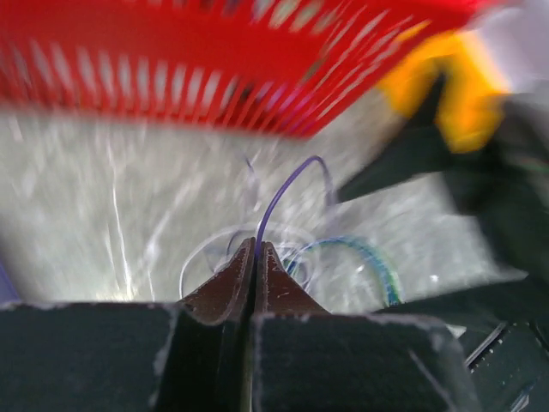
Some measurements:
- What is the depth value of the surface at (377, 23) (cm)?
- 22.7 centimetres
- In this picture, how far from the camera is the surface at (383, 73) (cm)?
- 29.2 centimetres
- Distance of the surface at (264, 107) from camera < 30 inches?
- yes
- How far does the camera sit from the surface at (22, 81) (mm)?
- 291 millimetres
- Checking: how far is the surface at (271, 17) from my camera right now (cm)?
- 22.5 centimetres
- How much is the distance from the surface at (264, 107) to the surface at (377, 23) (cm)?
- 14.4 centimetres
